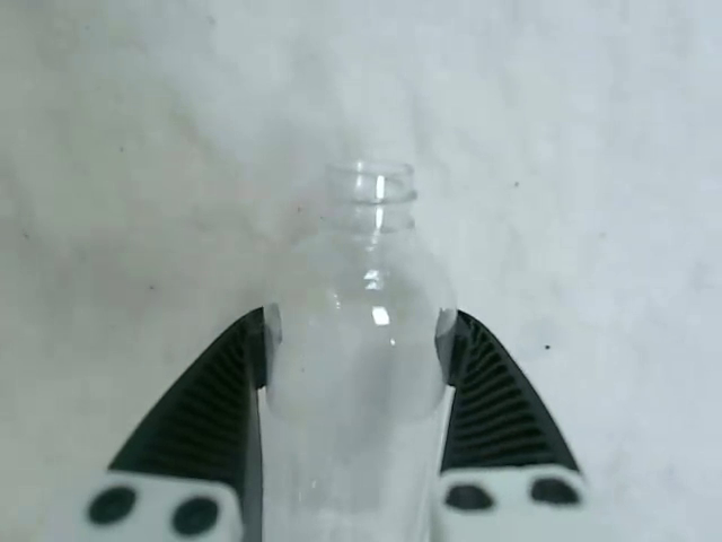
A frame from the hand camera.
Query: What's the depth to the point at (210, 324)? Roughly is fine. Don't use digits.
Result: fourteen centimetres
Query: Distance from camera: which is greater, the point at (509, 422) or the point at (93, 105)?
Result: the point at (93, 105)
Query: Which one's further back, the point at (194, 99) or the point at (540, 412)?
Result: the point at (194, 99)
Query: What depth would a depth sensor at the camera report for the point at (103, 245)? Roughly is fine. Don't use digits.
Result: thirteen centimetres
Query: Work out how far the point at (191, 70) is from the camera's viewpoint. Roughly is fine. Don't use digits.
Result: twelve centimetres
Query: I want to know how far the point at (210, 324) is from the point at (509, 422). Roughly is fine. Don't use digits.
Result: eight centimetres
